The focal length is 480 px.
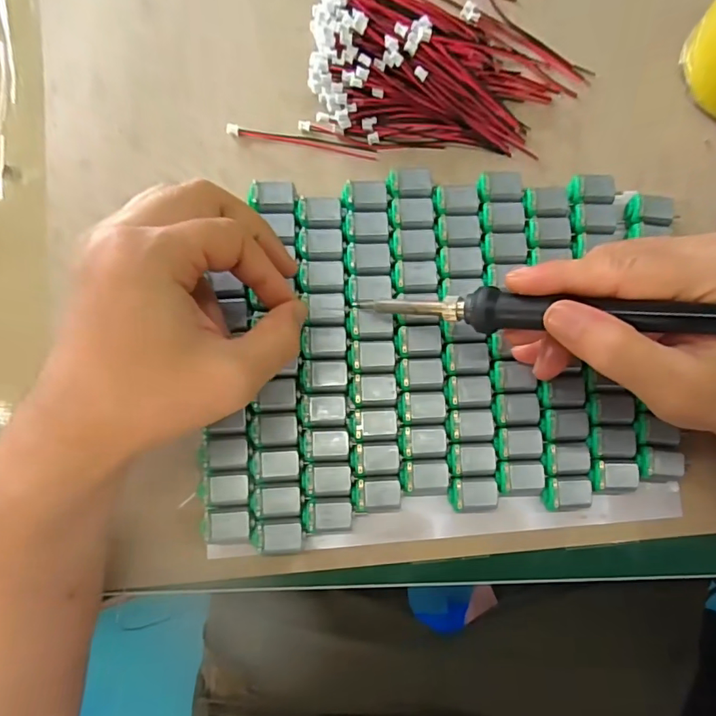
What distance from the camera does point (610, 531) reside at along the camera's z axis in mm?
254

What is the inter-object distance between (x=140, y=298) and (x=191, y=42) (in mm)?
232

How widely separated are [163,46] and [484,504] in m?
0.345

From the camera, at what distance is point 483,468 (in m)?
0.258

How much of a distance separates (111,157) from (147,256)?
16.8cm

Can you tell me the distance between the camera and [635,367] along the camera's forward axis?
18.8 centimetres

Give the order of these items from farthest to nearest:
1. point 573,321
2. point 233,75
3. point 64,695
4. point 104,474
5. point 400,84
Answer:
point 233,75, point 400,84, point 64,695, point 104,474, point 573,321

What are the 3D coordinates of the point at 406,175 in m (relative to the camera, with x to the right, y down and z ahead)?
(0.032, -0.105, 0.307)

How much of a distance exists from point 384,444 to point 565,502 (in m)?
0.107

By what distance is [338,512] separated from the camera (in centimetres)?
25.7

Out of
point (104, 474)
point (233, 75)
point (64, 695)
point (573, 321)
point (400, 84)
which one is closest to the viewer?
point (573, 321)

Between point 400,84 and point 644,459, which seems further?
point 400,84

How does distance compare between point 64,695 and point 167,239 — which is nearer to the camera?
point 167,239

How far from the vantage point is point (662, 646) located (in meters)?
0.352

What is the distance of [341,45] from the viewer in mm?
318

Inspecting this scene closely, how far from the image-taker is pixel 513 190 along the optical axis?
301 mm

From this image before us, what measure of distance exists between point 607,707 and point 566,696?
0.036 meters

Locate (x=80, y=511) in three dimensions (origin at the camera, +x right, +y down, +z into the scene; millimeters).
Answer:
(-118, 68, 219)

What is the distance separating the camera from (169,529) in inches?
10.83

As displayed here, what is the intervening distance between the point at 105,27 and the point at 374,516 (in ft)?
1.133

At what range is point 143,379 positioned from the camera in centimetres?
20.4

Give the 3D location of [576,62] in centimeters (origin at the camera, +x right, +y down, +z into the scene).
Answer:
(14.8, -19.2, 33.7)
